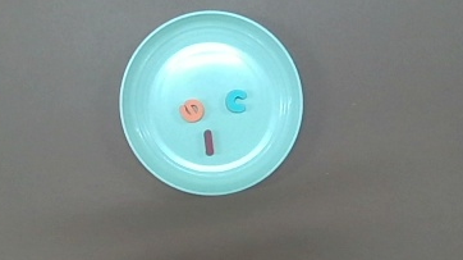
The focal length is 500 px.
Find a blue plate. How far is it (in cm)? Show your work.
Pixel: (210, 87)
Edges: (211, 12), (211, 195)
Apparent size = 195 - 12 = 183 px
Actual size ≈ 19.7 cm
Distance from the camera = focal length × actual size / apparent size = 500 × 19.7 / 183 = 53.8 cm
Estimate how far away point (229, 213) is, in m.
0.58
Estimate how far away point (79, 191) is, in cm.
57.2
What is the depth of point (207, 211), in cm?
57.7
